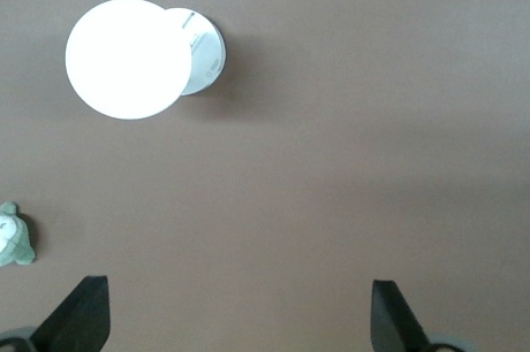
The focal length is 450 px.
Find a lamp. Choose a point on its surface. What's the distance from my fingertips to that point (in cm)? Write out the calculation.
Where the fingertips would meet: at (240, 305), depth ≈ 16.4 cm
Lamp: at (138, 56), depth ≈ 41.7 cm
Forward = object depth - fingertip depth = 41.7 - 16.4 = 25.3 cm
Right of the fingertips ≈ -11.1 cm
Down from the fingertips ≈ -13.8 cm
Distance = √(forward² + right² + down²) = √(25.3² + (-11.1)² + (-13.8)²) = 30.9 cm
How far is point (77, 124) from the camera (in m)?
0.660
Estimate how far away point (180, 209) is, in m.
0.674
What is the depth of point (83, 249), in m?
0.691
